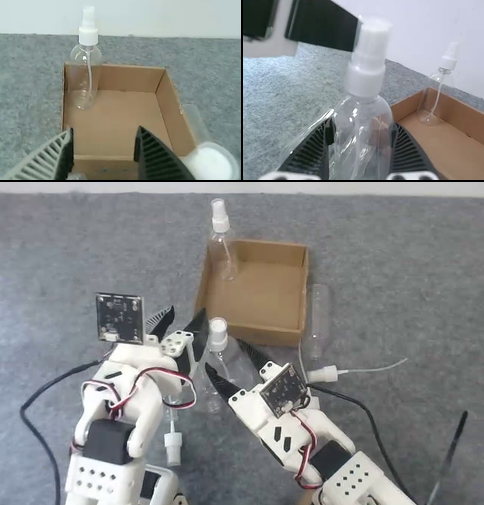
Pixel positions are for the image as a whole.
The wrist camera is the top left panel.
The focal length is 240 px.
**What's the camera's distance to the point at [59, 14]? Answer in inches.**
The depth is 17.8 in.

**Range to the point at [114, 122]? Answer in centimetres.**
34.5 cm from the camera.

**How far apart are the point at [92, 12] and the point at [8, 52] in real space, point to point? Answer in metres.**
The distance is about 0.223 m.

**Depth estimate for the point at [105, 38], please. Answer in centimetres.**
Looks like 48.9 cm.

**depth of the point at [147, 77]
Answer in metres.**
Close to 0.378 m.

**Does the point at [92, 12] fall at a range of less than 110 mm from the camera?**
Nope

